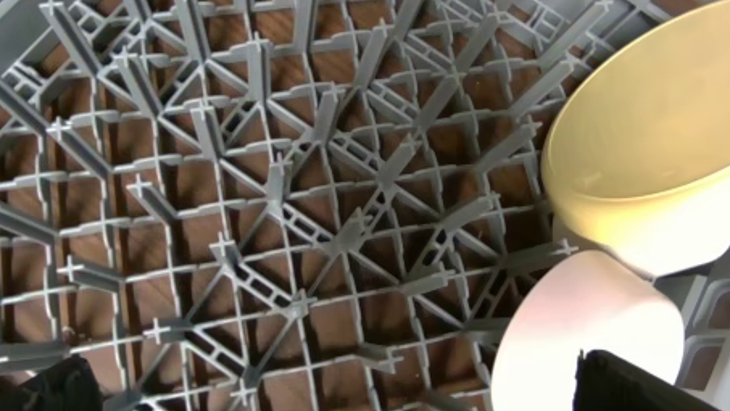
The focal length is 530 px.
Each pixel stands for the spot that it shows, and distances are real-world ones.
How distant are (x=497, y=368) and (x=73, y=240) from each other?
0.28 meters

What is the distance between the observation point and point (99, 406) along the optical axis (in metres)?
0.09

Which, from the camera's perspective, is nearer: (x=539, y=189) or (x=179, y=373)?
(x=179, y=373)

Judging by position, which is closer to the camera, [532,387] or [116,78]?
[532,387]

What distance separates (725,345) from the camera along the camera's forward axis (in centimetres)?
30.5

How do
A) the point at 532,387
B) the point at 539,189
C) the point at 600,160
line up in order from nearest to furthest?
the point at 532,387
the point at 600,160
the point at 539,189

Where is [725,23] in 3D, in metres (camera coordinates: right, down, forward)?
(0.208, -0.106, 0.312)

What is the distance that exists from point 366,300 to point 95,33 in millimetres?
278

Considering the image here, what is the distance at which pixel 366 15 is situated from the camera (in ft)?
1.38

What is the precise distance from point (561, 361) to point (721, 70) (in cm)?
18.0

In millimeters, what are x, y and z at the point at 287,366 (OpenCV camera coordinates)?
(-52, 108, 349)

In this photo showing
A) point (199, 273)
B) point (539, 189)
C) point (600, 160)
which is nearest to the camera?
point (600, 160)

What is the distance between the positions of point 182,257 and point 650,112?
31.0 cm

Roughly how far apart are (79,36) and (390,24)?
0.753 feet

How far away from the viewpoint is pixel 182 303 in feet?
1.14

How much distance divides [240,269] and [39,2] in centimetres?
23.1

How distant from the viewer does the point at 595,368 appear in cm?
9.2

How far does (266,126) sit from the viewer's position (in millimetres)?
380

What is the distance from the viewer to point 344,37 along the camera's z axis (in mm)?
404

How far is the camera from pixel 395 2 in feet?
1.39

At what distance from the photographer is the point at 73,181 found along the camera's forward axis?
0.35 meters

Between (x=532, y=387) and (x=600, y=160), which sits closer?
(x=532, y=387)

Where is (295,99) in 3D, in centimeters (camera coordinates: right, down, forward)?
(-5.3, -8.1, 39.5)
